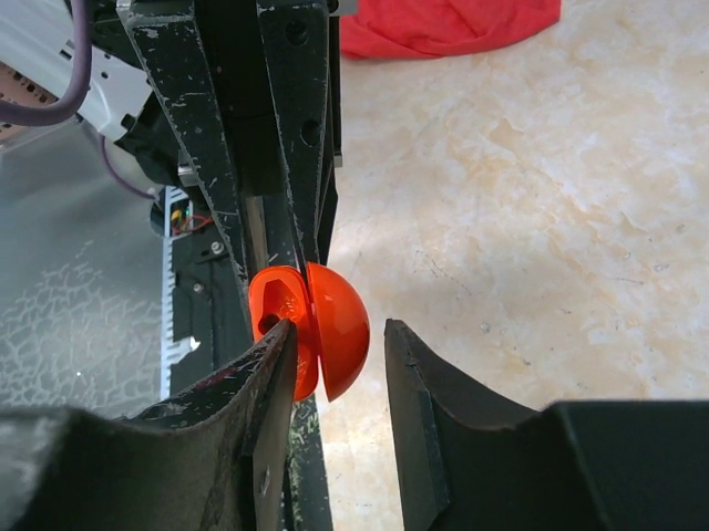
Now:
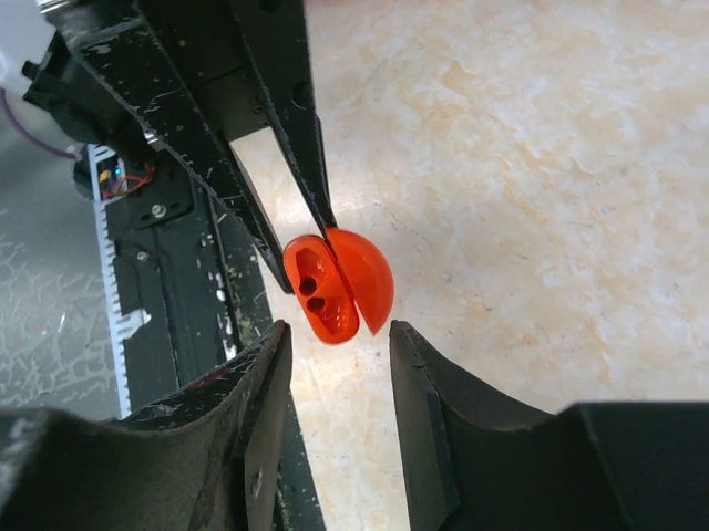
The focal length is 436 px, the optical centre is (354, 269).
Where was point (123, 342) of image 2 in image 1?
[171, 367]
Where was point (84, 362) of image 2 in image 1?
[135, 382]
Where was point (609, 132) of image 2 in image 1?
[664, 188]
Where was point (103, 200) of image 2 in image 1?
[172, 236]
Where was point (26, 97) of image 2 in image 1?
[117, 142]
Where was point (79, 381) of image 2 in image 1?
[128, 400]
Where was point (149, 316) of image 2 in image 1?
[196, 345]
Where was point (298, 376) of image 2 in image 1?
[327, 415]
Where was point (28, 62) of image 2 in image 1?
[127, 115]
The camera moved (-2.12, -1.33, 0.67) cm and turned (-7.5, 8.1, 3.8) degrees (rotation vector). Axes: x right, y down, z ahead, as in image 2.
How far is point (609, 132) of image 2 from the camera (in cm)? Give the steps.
Same point in image 1: (664, 188)
Lens distortion: small
Without the rotation = (664, 188) rotated by (7.5, -8.1, -3.8) degrees = (580, 119)
Shift in x = 580 - 609 = -29 px
Pixels from centre = 580 - 354 = 226 px
Depth = (focal length * move right - pixels from centre * move ahead) / shift = (436 * (-2.12) - 226 * 0.67) / (-29) = (-924.32 - 151.42) / (-29) = -1075.74 / (-29) = 37.1 cm
